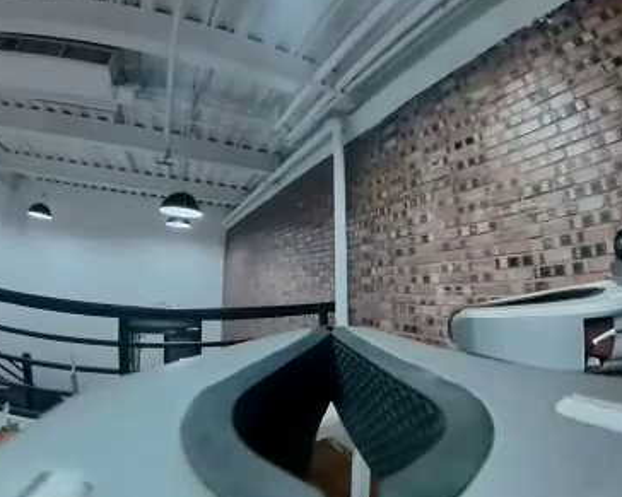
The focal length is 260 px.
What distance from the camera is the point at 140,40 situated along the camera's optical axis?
125.1cm

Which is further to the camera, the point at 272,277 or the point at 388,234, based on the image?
the point at 272,277

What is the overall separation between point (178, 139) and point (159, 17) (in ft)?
6.39

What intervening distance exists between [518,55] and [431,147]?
0.74 metres

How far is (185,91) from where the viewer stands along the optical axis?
2109mm

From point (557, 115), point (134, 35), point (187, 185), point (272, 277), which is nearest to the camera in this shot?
point (557, 115)

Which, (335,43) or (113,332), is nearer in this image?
(335,43)

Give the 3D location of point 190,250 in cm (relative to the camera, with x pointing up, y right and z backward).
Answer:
(-9.6, -287.5, -597.4)

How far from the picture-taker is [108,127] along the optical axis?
2640 millimetres

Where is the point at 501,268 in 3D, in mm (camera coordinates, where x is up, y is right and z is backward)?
(-128, 907, -1070)

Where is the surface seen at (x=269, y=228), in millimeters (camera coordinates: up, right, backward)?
(309, -649, -3974)

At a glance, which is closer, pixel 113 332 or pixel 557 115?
pixel 557 115

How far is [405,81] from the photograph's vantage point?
5.156 feet

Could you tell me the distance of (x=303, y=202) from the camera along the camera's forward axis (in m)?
2.98

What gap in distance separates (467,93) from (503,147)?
42.6cm

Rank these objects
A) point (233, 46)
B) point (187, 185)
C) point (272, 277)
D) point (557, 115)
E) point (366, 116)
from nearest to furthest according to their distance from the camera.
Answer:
point (557, 115) → point (233, 46) → point (366, 116) → point (272, 277) → point (187, 185)

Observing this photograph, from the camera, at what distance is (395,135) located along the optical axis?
1.69m

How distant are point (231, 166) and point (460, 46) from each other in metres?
3.14

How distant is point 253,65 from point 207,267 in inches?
209.04

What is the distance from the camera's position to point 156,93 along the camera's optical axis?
1951mm

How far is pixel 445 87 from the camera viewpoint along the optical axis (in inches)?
50.77

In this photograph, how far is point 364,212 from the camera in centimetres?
199.3

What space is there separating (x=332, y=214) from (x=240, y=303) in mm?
3604
